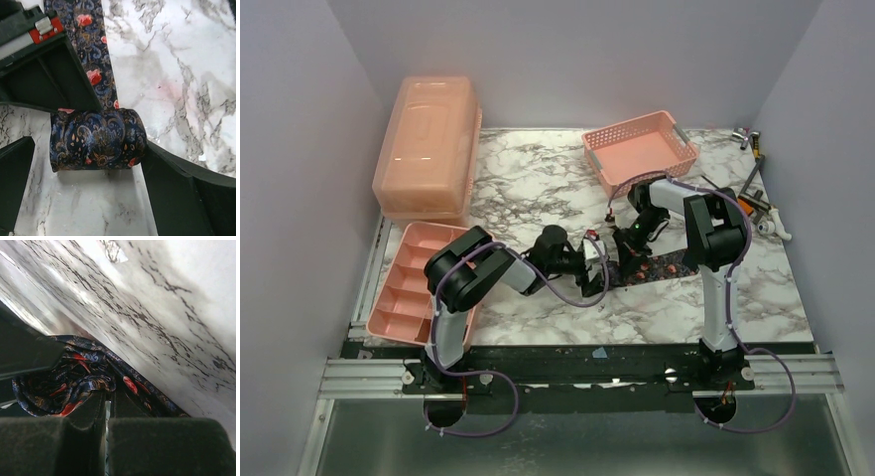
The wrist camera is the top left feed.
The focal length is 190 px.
(1) Fingertips: closer than 1 centimetre to the small coil located at 97,140? True or false?
Solution: false
